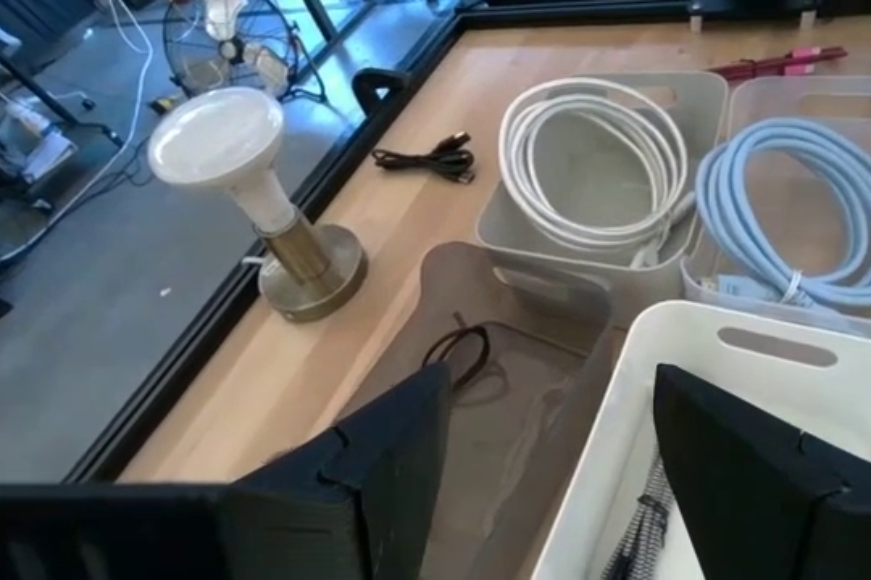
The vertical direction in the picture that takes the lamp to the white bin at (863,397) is down.
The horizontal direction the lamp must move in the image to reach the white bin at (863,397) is right.
